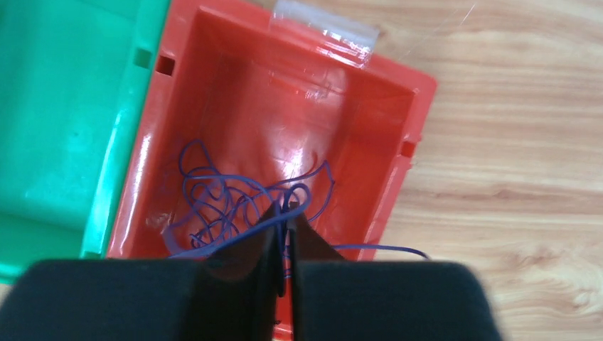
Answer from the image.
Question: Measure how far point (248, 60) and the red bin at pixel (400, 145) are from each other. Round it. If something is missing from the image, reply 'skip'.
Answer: 4 inches

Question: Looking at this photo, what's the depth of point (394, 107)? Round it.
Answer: 6 inches

